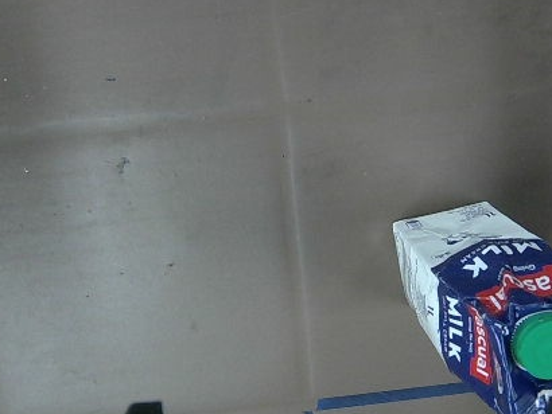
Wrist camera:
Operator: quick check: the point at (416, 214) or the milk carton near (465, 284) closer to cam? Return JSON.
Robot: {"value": "milk carton near (465, 284)"}
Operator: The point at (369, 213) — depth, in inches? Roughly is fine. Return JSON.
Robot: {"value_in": 18}
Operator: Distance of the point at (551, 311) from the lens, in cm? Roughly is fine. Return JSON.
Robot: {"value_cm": 29}
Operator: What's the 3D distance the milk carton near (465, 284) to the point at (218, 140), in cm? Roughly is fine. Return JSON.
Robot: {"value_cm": 21}
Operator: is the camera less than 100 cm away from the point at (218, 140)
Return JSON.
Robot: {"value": true}
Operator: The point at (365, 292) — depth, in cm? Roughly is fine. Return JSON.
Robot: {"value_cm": 48}
